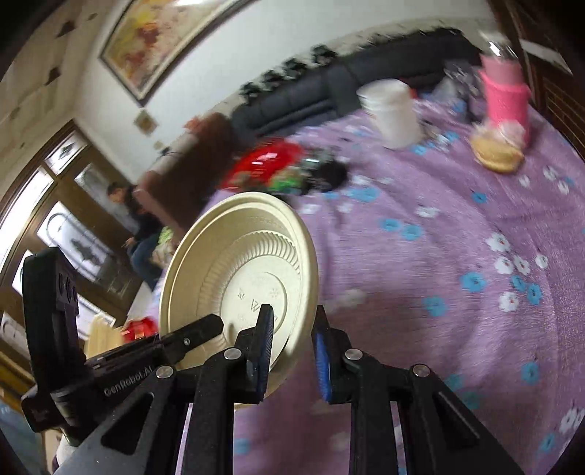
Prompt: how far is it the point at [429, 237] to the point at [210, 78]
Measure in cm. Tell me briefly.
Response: The real-world distance between the point at [429, 237] and the point at [210, 78] is approximately 195.7 cm.

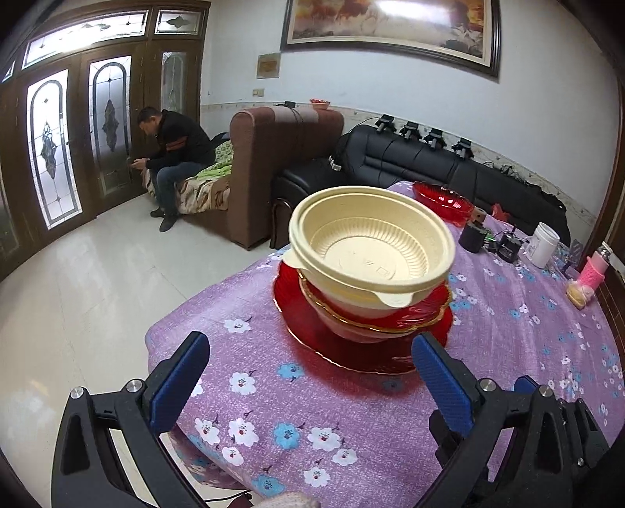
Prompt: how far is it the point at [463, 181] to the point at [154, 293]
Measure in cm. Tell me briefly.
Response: The real-world distance between the point at [463, 181] and the point at [154, 293] is approximately 205.2 cm.

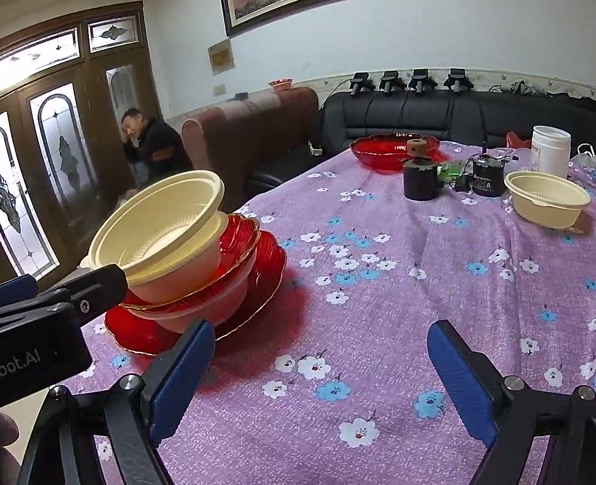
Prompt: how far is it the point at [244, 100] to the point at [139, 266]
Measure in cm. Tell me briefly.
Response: The real-world distance between the point at [244, 100] and the point at [139, 266] is approximately 148.2 cm.

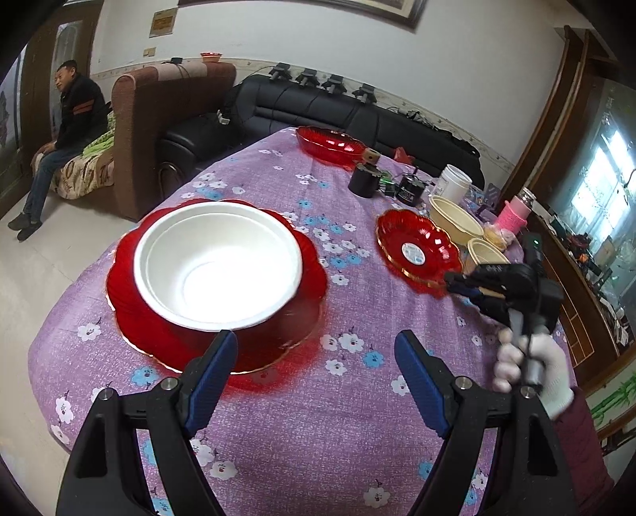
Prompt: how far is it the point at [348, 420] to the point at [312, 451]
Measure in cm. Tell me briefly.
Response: The real-world distance between the point at [348, 420] and the point at [312, 451] is approximately 4.3 cm.

